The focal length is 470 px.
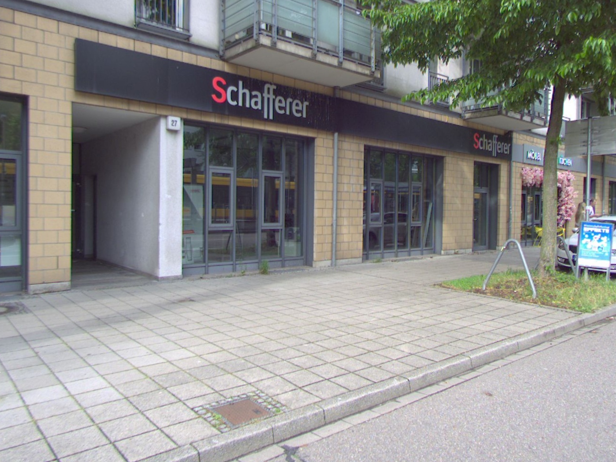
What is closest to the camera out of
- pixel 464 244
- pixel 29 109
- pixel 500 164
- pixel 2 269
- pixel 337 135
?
pixel 29 109

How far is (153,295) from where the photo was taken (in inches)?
293

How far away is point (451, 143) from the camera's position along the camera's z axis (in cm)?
1427

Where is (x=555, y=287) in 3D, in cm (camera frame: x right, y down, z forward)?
(447, 98, 855)

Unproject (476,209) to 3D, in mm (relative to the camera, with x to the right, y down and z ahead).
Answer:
(6559, -799, 18316)

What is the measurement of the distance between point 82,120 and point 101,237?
3.06 meters

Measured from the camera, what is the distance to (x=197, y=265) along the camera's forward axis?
9628 mm

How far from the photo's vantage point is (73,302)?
22.4 feet

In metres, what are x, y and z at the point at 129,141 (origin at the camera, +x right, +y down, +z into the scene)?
(-3.76, -1.82, 9.91)

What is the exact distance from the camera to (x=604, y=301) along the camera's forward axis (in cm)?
778

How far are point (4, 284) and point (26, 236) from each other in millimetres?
776

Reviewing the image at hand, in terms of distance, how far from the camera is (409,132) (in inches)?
508

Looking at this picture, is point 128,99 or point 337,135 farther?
point 337,135

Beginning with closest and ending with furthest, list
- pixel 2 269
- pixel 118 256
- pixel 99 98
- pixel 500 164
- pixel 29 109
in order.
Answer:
pixel 29 109 → pixel 99 98 → pixel 2 269 → pixel 118 256 → pixel 500 164

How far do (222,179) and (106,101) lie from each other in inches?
439

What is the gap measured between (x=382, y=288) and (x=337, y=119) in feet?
14.9

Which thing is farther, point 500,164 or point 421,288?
point 500,164

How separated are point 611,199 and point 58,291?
26.4m

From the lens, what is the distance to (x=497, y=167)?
16817 mm

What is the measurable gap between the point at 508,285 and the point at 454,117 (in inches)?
283

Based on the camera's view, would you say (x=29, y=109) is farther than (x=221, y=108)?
No

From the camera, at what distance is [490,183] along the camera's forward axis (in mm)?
16912

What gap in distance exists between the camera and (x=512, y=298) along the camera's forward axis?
7856 mm
